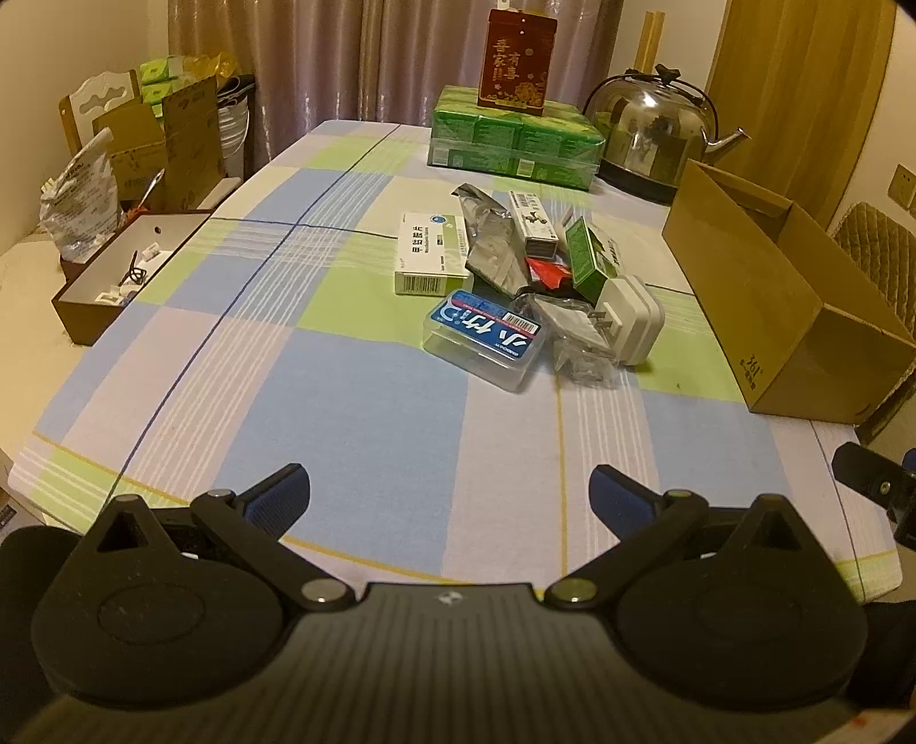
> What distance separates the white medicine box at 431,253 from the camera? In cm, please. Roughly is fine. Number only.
40
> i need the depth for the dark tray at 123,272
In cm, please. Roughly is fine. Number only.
74
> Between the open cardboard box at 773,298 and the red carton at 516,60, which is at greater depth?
red carton
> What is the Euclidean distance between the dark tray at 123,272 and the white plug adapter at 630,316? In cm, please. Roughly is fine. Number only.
99
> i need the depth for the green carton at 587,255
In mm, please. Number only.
393
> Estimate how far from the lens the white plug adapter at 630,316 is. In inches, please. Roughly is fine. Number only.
13
